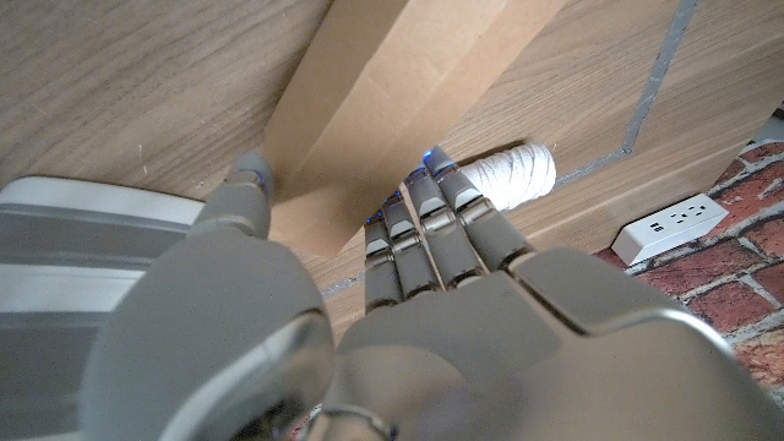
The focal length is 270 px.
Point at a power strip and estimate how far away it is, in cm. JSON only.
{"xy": [679, 224], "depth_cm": 45.7}
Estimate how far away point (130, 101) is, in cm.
17.1
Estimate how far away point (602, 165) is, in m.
0.348
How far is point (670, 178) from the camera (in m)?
0.416
